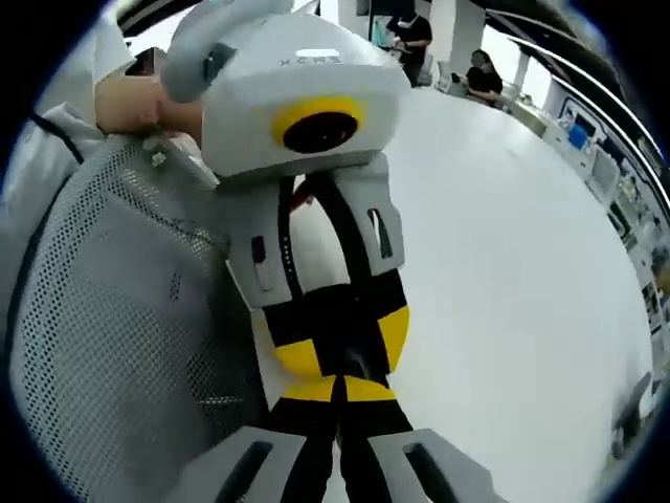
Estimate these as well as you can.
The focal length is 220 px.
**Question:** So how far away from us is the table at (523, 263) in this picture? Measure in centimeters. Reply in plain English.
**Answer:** Looking through the camera, the table at (523, 263) is about 18.8 cm away.

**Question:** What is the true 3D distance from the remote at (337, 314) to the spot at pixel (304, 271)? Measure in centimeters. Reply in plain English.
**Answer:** From the remote at (337, 314) to the spot at pixel (304, 271) it is 5.7 cm.

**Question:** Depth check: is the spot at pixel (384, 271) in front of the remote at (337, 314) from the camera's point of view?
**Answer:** Yes

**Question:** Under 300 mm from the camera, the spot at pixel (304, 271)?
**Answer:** Yes

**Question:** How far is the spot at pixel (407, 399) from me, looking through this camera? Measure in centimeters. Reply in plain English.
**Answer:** In this image, the depth of the spot at pixel (407, 399) is roughly 13.0 cm.

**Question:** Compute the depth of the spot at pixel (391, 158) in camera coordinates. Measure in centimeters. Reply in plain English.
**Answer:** Looking through the camera, the spot at pixel (391, 158) is about 27.4 cm away.

